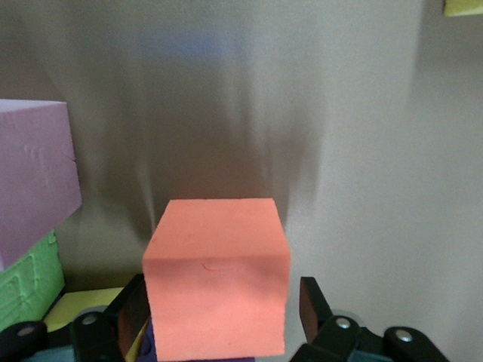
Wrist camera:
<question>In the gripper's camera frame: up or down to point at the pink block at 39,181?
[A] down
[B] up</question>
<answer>B</answer>
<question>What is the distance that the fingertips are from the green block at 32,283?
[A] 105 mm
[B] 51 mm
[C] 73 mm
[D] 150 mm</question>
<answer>A</answer>
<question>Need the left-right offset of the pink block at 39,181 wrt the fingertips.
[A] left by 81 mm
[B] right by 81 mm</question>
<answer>A</answer>
